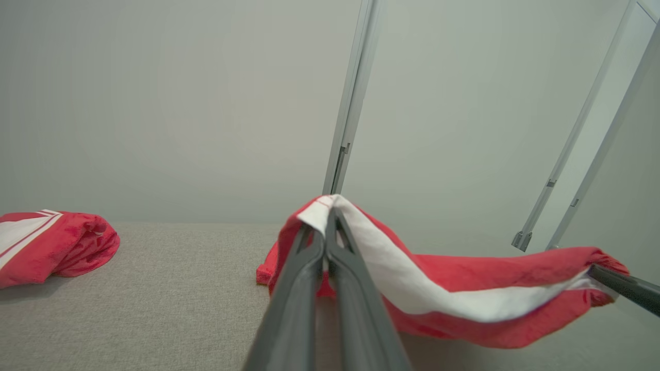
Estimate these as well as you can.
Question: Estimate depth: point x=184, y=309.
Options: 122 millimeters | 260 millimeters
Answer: 260 millimeters

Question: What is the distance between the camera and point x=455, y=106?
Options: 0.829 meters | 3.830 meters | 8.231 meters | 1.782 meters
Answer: 0.829 meters

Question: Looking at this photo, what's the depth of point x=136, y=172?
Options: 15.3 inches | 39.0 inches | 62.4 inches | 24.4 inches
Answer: 24.4 inches

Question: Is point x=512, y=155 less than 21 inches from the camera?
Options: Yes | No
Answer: No

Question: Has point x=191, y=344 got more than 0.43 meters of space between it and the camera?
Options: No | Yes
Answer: No

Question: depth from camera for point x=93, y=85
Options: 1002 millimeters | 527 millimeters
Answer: 527 millimeters

